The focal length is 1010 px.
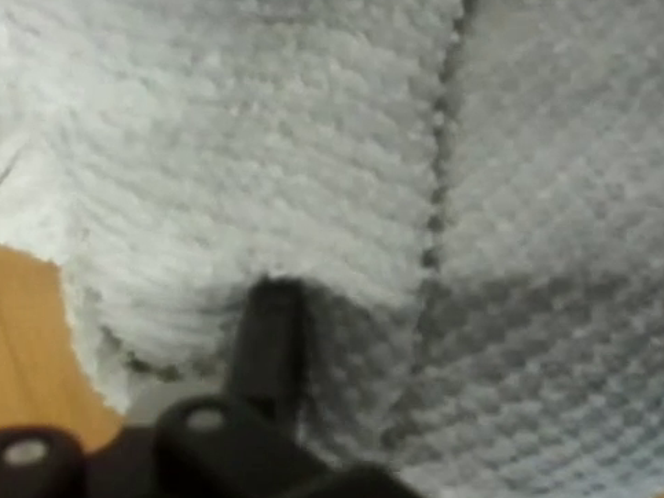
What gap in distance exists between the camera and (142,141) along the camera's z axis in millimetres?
147

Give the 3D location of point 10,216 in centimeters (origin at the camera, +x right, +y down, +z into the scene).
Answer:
(-6.5, -0.7, 20.7)

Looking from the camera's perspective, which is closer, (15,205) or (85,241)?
(85,241)

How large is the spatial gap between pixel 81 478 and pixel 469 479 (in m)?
0.062

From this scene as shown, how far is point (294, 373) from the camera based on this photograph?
0.143 m

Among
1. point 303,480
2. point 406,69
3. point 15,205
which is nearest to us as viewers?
point 303,480

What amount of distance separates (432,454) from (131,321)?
0.166ft

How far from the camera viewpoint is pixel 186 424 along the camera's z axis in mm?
115

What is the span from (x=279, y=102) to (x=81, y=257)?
43mm

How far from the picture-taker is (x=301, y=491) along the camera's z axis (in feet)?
0.319

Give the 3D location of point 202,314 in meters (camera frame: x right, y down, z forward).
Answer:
(-0.020, 0.010, 0.157)

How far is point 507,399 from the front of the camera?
147mm

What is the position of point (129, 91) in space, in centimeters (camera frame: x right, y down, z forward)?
(-2.9, -2.3, 14.5)

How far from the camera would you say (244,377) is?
12.9 centimetres

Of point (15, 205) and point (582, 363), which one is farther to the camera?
point (15, 205)

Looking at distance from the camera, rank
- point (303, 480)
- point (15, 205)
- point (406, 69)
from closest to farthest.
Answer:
point (303, 480) → point (406, 69) → point (15, 205)

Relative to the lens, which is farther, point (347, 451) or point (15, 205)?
point (15, 205)

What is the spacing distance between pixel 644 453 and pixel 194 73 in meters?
0.086

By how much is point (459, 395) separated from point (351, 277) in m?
0.023

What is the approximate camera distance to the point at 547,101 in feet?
0.455

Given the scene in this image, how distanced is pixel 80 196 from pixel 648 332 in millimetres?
86

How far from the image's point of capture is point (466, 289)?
14.5 centimetres

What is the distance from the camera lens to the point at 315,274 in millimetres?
148
